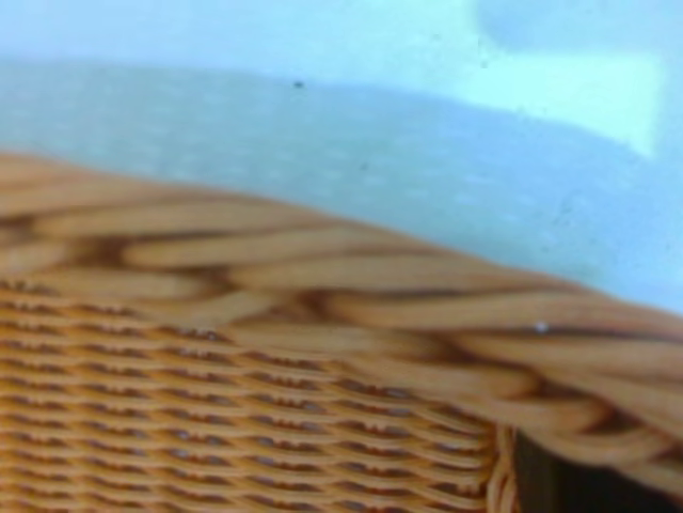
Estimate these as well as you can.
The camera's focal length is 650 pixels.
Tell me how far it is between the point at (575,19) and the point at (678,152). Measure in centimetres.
Close to 3.8 centimeters.
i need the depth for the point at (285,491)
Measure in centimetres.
Roughly 18.6 centimeters from the viewpoint.
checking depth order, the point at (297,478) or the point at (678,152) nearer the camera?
That would be the point at (678,152).
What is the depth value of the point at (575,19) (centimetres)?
I'd estimate 14.4 centimeters.
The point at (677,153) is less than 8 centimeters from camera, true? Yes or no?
no
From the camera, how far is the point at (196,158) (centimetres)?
The depth is 17.0 centimeters.
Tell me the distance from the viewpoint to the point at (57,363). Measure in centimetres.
Around 18.4 centimeters.
